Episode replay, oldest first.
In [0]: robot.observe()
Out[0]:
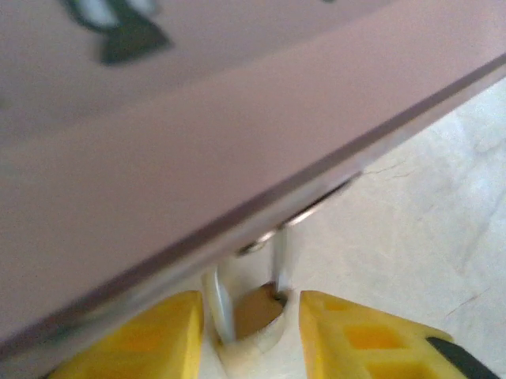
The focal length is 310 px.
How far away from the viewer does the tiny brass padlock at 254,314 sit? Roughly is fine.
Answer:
11 centimetres
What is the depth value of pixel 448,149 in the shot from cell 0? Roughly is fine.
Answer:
17 centimetres
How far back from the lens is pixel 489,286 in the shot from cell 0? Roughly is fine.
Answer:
17 centimetres
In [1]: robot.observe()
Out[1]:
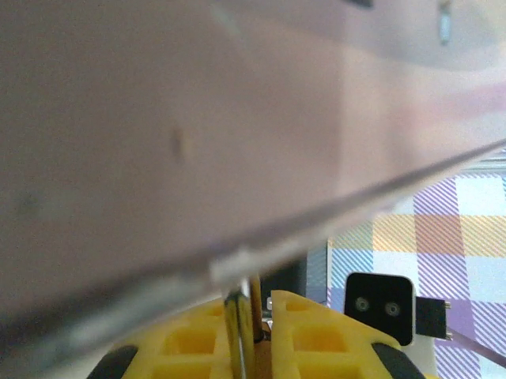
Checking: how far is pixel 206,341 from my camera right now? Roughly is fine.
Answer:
7 centimetres
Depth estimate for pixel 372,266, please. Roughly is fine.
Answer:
67 centimetres
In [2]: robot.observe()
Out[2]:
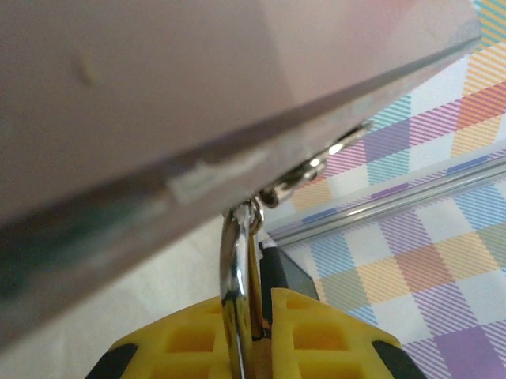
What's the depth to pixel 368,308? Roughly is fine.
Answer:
67 centimetres
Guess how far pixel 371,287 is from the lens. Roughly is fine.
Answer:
69 centimetres
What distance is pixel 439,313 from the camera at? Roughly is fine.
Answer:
61 centimetres
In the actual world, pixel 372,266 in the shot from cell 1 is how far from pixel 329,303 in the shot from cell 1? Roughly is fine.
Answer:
12 centimetres
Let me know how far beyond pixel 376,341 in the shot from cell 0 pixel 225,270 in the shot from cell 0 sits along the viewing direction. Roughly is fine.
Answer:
4 centimetres
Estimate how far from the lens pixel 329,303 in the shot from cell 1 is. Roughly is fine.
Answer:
66 centimetres
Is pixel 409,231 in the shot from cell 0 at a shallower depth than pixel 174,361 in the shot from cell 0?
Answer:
nope
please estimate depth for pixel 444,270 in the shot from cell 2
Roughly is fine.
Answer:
65 centimetres
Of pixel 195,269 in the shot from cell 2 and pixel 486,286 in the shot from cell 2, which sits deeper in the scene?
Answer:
pixel 486,286 in the shot from cell 2
